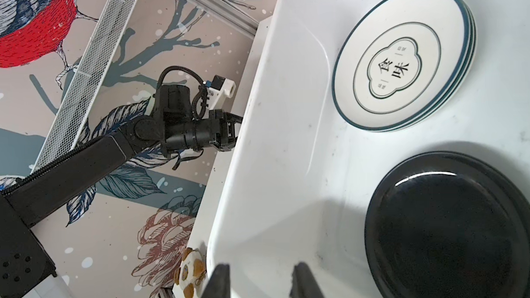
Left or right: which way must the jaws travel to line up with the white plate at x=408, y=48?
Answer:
Right!
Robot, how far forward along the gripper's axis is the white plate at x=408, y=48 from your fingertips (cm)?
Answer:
Roughly 28.8 cm.
